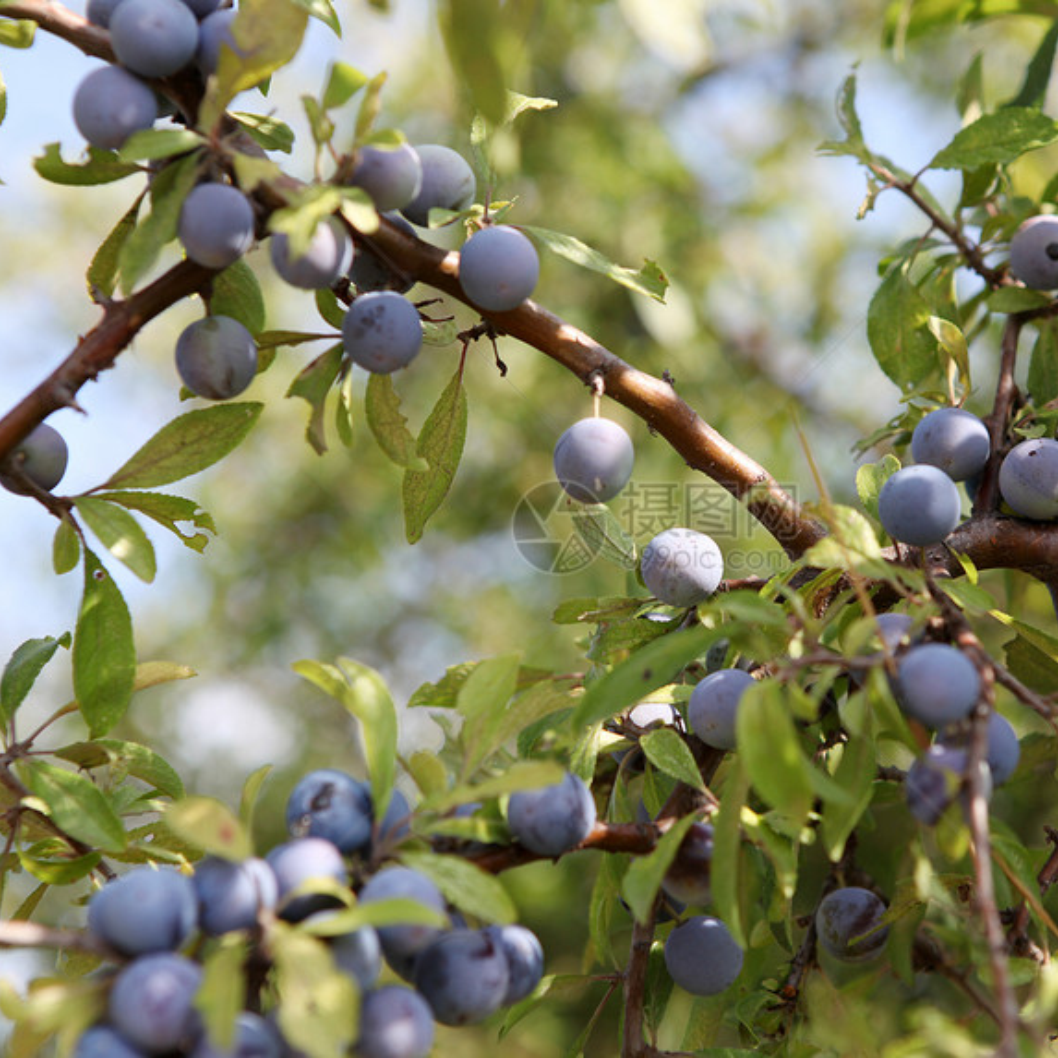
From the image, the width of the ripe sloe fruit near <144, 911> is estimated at 13 millimetres.
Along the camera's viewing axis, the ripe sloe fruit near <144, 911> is 204 millimetres out.
